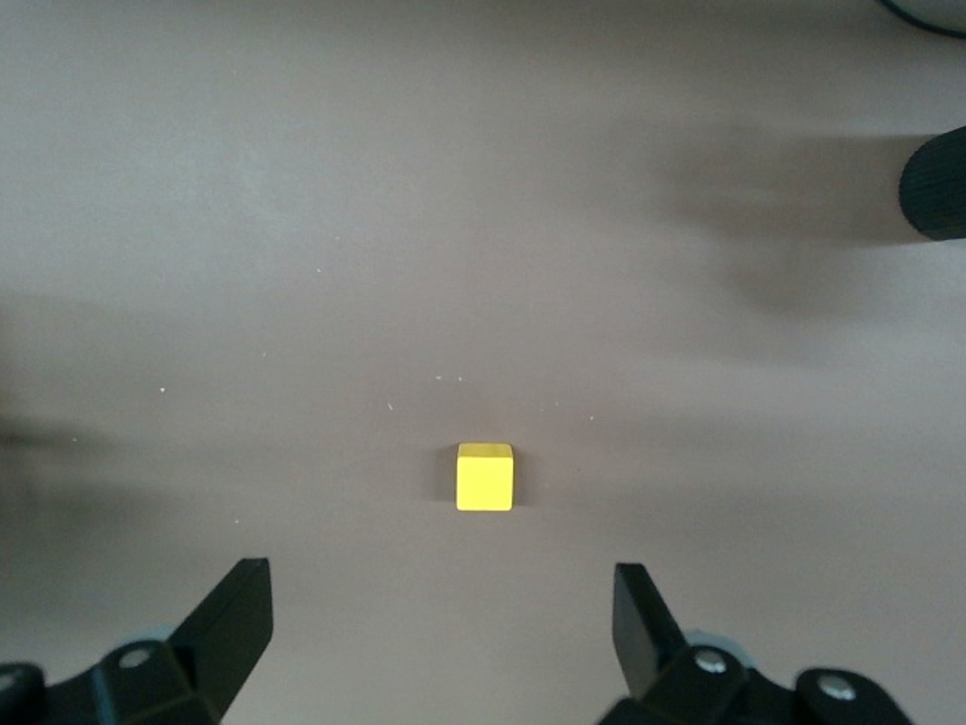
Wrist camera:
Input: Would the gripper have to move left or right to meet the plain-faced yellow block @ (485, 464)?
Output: From what I can see, right.
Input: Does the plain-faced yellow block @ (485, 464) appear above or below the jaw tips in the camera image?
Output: The plain-faced yellow block @ (485, 464) appears above the jaw tips in the camera image.
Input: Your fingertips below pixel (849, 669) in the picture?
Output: No.
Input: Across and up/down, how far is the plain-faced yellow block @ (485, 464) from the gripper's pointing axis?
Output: You'd move 0.013 metres to the right and 0.069 metres down.
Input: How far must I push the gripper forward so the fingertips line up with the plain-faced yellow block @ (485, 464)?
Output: 0.348 metres ahead.
